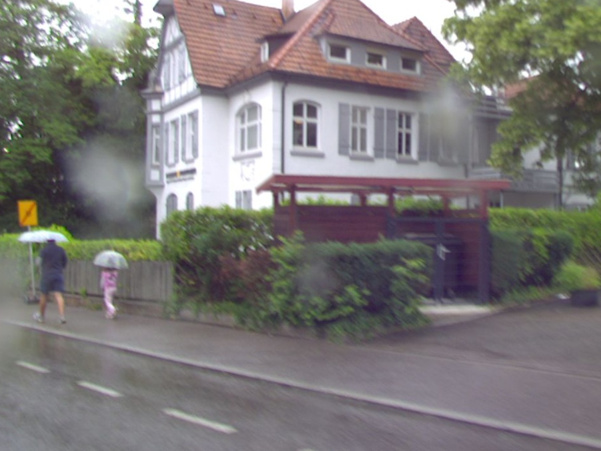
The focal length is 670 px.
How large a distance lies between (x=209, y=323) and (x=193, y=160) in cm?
1782

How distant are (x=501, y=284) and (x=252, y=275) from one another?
4.77m

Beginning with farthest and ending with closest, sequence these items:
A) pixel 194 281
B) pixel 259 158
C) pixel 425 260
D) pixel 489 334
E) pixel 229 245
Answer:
pixel 259 158, pixel 194 281, pixel 229 245, pixel 425 260, pixel 489 334

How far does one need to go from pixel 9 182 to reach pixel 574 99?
27319 mm

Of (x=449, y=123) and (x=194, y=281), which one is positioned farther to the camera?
(x=449, y=123)

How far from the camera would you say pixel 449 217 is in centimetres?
1228

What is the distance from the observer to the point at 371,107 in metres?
27.1

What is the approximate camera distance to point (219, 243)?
1285cm

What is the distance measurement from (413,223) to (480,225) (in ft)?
6.40

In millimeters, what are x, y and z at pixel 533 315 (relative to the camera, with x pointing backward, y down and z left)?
(-10919, 1496, -3957)

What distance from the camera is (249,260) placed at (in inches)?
448

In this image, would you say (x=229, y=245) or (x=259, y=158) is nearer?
(x=229, y=245)

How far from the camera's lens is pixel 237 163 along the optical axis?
2800 cm

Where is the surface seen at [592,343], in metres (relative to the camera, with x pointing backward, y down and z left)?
(-8.30, 1.50, -3.82)

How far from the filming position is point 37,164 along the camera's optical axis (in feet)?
122

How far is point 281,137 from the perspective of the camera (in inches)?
989

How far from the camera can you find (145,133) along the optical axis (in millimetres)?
33631

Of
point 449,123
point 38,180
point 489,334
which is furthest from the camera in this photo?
point 38,180

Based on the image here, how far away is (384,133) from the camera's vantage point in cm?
2736

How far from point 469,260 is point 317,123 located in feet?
62.5

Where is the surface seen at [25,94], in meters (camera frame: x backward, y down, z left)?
(-32.97, -5.96, 12.73)

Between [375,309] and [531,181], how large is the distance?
65.8 feet

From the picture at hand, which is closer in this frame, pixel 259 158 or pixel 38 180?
pixel 259 158
